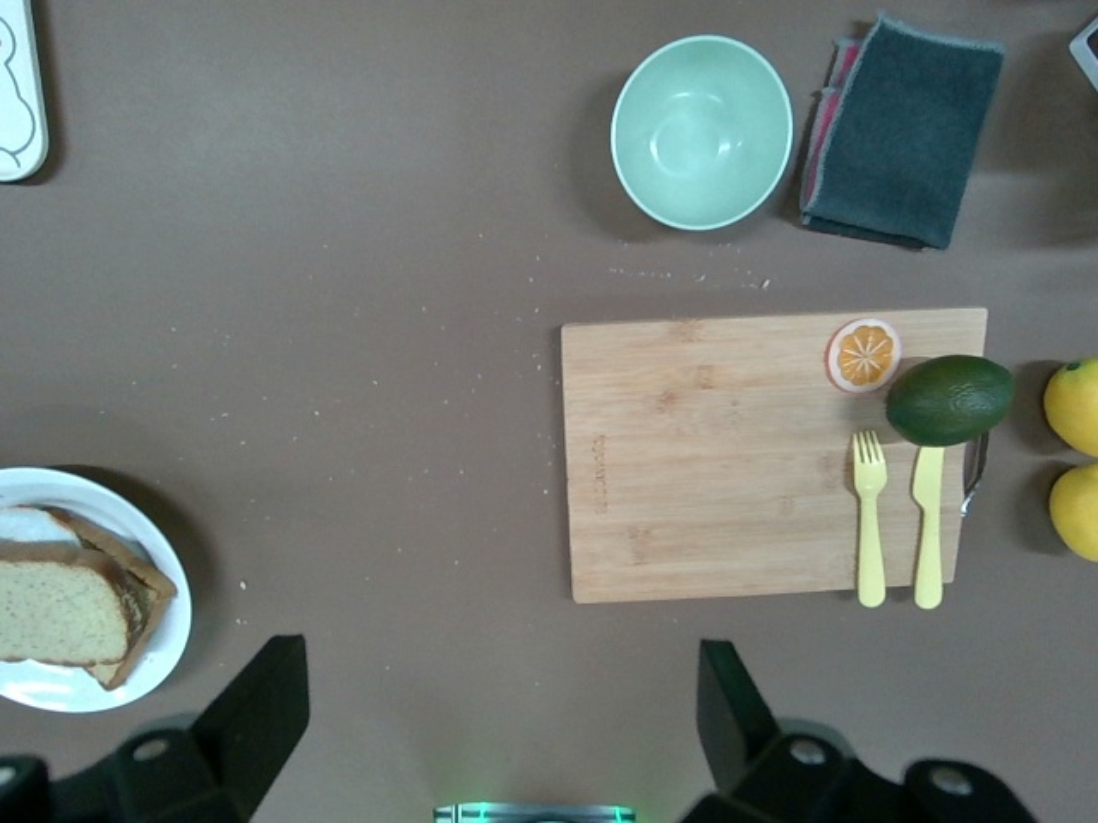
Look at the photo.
Planning a pinch grasp: is the green bowl narrower than the 0.2 metres finger gap? -> yes
What's the camera depth reading for the fork? Answer in metres. -> Looks like 0.523 metres.
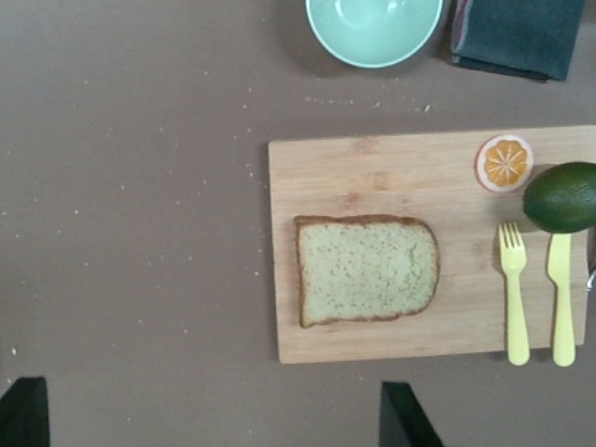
Planning a pinch grasp: is the slice near (367, 268) narrower than the 0.2 metres finger gap? -> yes
What's the camera depth reading for the fork near (513, 259)? Answer in metres. -> Looks like 0.567 metres.
